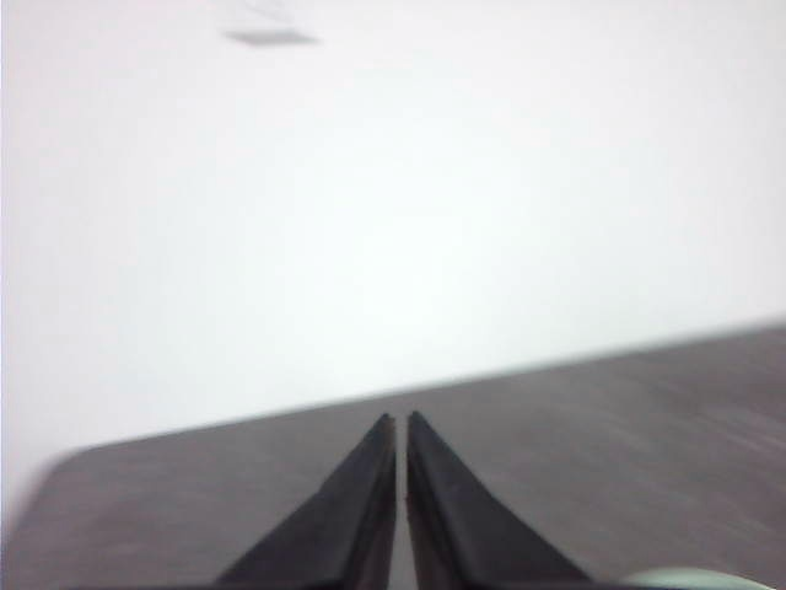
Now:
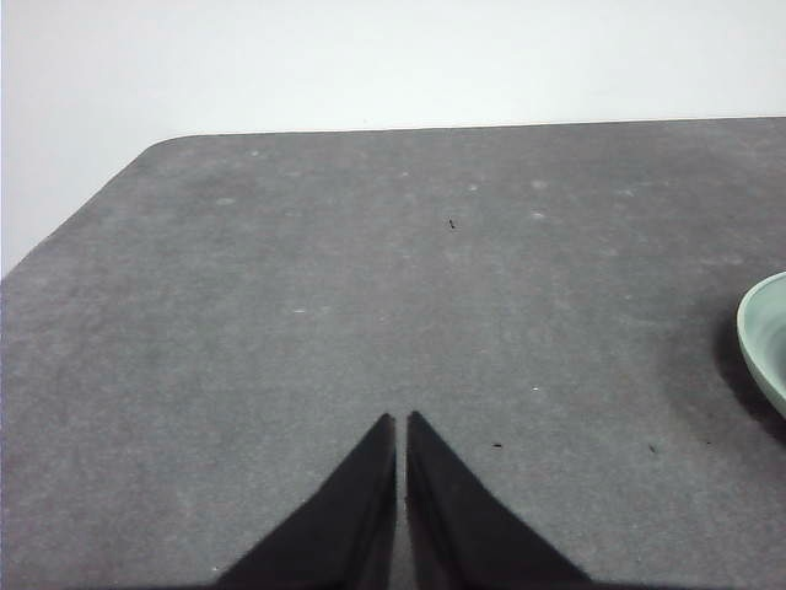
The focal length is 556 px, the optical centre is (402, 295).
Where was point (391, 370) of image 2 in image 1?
out of view
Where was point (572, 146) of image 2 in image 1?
[433, 417]
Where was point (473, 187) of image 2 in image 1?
hidden
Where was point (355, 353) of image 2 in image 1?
out of view
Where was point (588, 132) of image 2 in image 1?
[445, 395]
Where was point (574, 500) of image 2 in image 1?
out of view
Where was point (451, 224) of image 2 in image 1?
hidden
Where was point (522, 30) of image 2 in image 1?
[376, 323]
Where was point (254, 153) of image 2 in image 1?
[139, 468]
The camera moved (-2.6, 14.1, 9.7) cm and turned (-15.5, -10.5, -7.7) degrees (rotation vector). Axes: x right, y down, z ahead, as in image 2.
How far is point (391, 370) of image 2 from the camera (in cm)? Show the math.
In image 1: out of view, so can't triangulate
Estimated depth ~ 31.6 cm
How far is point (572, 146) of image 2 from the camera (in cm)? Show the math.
In image 1: (433, 417)
Lens distortion: small
Corrected for the turn = (433, 417) rotated by (15.5, 10.5, 7.7) degrees = (529, 276)
Disparity in y = 276 - 146 = 130 px
Pixels from centre = 276 - 295 = -19 px
Depth = (focal length * move down - pixels from centre * move ahead) / disparity = (556 * 14.1 - (-19) * 9.7) / 130 = (7839.6 - (-184.3)) / 130 = 8023.9 / 130 = 61.7 cm
